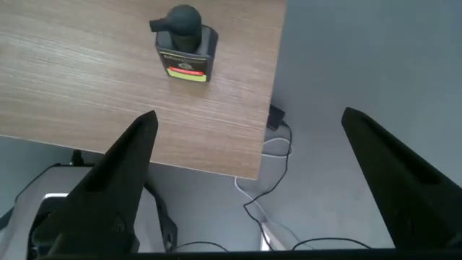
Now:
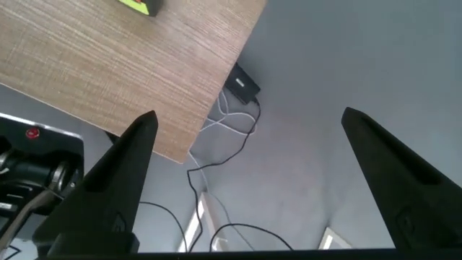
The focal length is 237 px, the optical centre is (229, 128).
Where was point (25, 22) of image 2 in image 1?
[132, 112]
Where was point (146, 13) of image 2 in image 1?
[204, 80]
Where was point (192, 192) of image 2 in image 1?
[256, 224]
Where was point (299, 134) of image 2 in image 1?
[335, 141]
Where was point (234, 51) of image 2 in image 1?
[268, 86]
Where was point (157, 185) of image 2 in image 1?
[219, 227]
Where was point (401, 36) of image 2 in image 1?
[397, 23]
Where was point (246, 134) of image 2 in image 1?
[285, 157]
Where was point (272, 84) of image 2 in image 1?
[294, 104]
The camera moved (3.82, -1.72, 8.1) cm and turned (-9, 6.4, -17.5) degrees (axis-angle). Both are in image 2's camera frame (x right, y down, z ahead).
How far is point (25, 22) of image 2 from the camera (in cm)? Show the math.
Match in image 1: (132, 112)
Lens distortion: small
With the camera's turn undone = (132, 112) rotated by (9, -6.4, 17.5) degrees = (112, 37)
Shift in x = 112 - 25 = 87 px
Pixels from centre = 112 - 229 = -117 px
Depth = (focal length × move right - pixels from centre × move ahead) / shift = (237 × 3.82 - (-117) × 8.1) / 87 = (905.34 - (-947.7)) / 87 = 1853.04 / 87 = 21.3 cm
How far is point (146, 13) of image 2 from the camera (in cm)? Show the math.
Match in image 1: (204, 80)
Lens distortion: small
With the camera's turn undone = (204, 80) rotated by (9, -6.4, 17.5) degrees = (198, 29)
Shift in x = 198 - 146 = 52 px
Pixels from centre = 198 - 229 = -31 px
Depth = (focal length × move right - pixels from centre × move ahead) / shift = (237 × 3.82 - (-31) × 8.1) / 52 = (905.34 - (-251.1)) / 52 = 1156.44 / 52 = 22.2 cm
